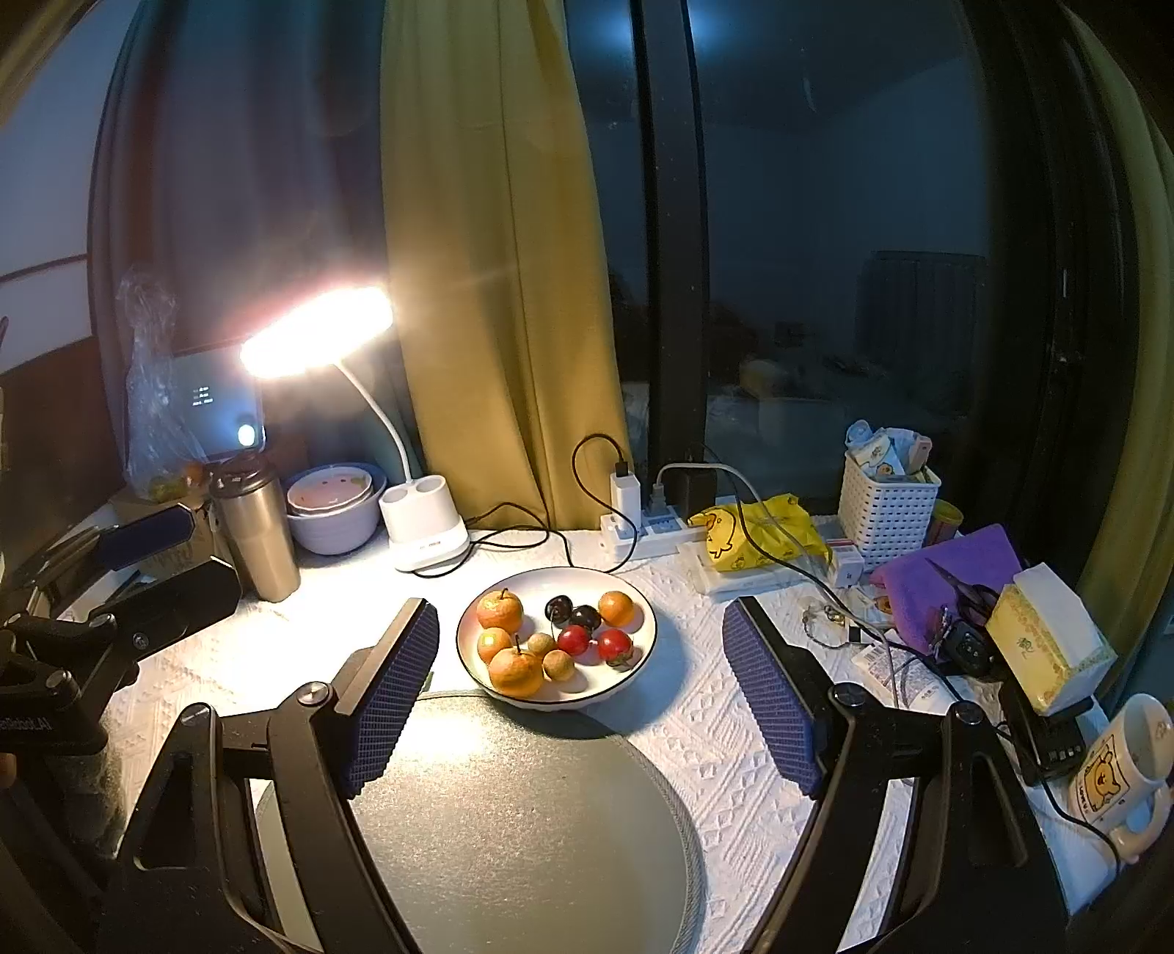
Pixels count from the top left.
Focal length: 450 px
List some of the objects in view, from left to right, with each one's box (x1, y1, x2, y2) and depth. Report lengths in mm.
- stainless steel tumbler: [211, 454, 300, 602], 375 mm
- white desk lamp: [241, 287, 470, 572], 539 mm
- white plate: [286, 465, 372, 515], 564 mm
- white plate: [456, 567, 656, 710], 351 mm
- orange fruit: [476, 589, 523, 633], 393 mm
- orange fruit: [477, 627, 514, 665], 363 mm
- orange fruit: [489, 647, 544, 699], 320 mm
- red cherry tomato: [556, 625, 590, 657], 370 mm
- red cherry tomato: [597, 628, 634, 667], 358 mm
- orange fruit: [598, 591, 635, 627], 399 mm
- white power strip: [600, 506, 706, 563], 516 mm
- yellow plastic bag: [689, 494, 828, 572], 443 mm
- white woven basket: [839, 454, 941, 570], 410 mm

